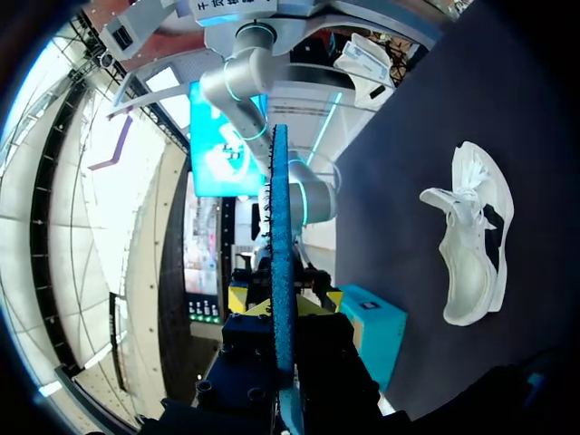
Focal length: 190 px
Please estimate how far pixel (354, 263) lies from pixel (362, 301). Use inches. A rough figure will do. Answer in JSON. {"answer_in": 10}
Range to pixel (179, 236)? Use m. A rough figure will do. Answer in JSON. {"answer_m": 5.67}
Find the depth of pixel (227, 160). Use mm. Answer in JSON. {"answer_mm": 1483}
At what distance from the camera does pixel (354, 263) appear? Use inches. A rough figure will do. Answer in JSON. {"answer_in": 31}
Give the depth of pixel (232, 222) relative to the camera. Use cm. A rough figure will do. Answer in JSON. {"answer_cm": 635}
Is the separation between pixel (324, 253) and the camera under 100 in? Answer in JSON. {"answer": false}
